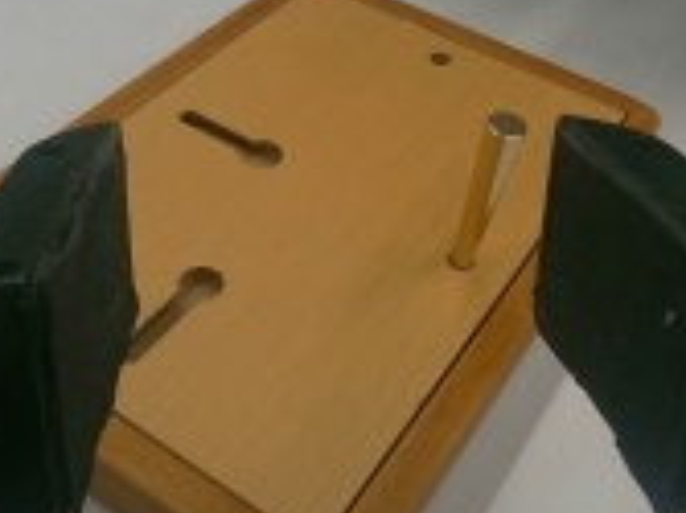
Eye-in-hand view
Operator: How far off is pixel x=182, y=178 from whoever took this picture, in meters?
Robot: Close to 0.21 m.
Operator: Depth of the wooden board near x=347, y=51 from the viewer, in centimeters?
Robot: It's 26 cm away.
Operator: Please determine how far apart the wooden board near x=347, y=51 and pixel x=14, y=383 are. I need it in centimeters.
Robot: approx 19 cm
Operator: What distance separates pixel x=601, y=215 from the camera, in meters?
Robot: Roughly 0.10 m.
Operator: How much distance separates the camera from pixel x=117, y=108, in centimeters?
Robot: That's 23 cm.
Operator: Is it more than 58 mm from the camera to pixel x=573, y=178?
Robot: Yes.
